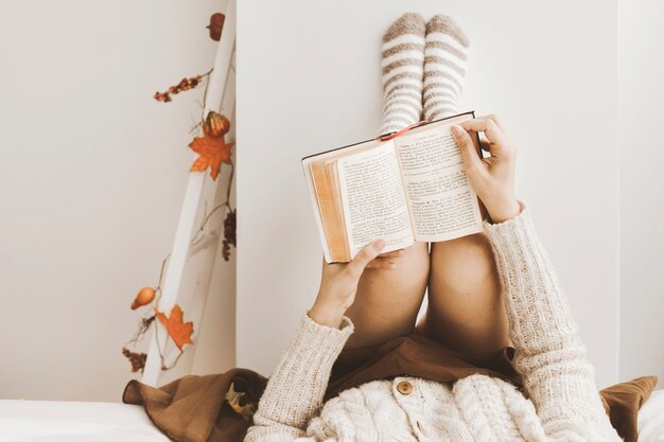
Seen from the camera, the book page at (374,199) lies at a depth of one hundred forty centimetres.
The distance between the lens and the striped sock at (403,72) is one hundred sixty-nine centimetres.
Depth-wise, of the open book at (394,191) and pixel (263,310), the nearer is the open book at (394,191).
Looking at pixel (39,298) and pixel (404,28), the one further back is pixel (39,298).
From the lens, pixel (502,346) is about one hundred fifty-one centimetres away.
